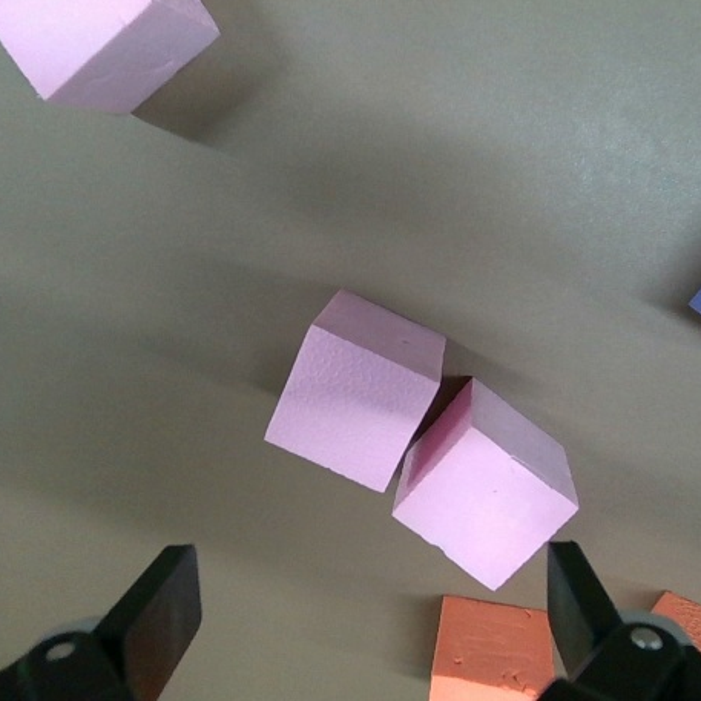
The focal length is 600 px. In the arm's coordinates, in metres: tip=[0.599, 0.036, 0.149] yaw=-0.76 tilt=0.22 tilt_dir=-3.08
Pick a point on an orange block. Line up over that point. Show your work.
Orange block: pixel (493, 655)
Going straight down, the gripper lands at: (416, 418)
Offset right in the picture ≈ 0.036 m
Offset up in the picture ≈ -0.145 m
Picture right, in the arm's axes = (cos(yaw), sin(yaw)) = (cos(-0.76), sin(-0.76)) = (0.725, -0.689)
Picture up, in the arm's axes = (-sin(yaw), cos(yaw)) = (0.689, 0.725)
Move = offset right × picture right + offset up × picture up = 0.036 × (0.725, -0.689) + (-0.145) × (0.689, 0.725) = (-0.074, -0.130) m
New position = tip + move = (0.599, 0.036) + (-0.074, -0.130) = (0.525, -0.094) m
Distance to move = √((-0.074)² + (-0.130)²) = 0.150 m
Lined up to begin with (within 0.02 m)? 0.150 ≥ 0.02, so no
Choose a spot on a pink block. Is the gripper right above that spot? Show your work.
Pink block: pixel (487, 493)
Going straight down, the gripper lands at: (416, 418)
Offset right in the picture ≈ 0.030 m
Offset up in the picture ≈ -0.036 m
Picture right, in the arm's axes = (cos(yaw), sin(yaw)) = (cos(-0.76), sin(-0.76)) = (0.725, -0.689)
Picture up, in the arm's axes = (-sin(yaw), cos(yaw)) = (0.689, 0.725)
Move = offset right × picture right + offset up × picture up = 0.030 × (0.725, -0.689) + (-0.036) × (0.689, 0.725) = (-0.003, -0.047) m
New position = tip + move = (0.599, 0.036) + (-0.003, -0.047) = (0.596, -0.011) m
Distance to move = √((-0.003)² + (-0.047)²) = 0.047 m
Lined up (within 0.02 m)? 0.047 ≥ 0.02, so no
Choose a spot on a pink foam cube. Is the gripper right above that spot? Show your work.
Pink foam cube: pixel (364, 382)
Going straight down, the gripper lands at: (416, 418)
Offset right in the picture ≈ -0.022 m
Offset up in the picture ≈ 0.015 m
Picture right, in the arm's axes = (cos(yaw), sin(yaw)) = (cos(-0.76), sin(-0.76)) = (0.725, -0.689)
Picture up, in the arm's axes = (-sin(yaw), cos(yaw)) = (0.689, 0.725)
Move = offset right × picture right + offset up × picture up = -0.022 × (0.725, -0.689) + 0.015 × (0.689, 0.725) = (-0.006, 0.026) m
New position = tip + move = (0.599, 0.036) + (-0.006, 0.026) = (0.593, 0.062) m
Distance to move = √((-0.006)² + 0.026²) = 0.027 m
Lined up (within 0.02 m)? 0.027 ≥ 0.02, so no
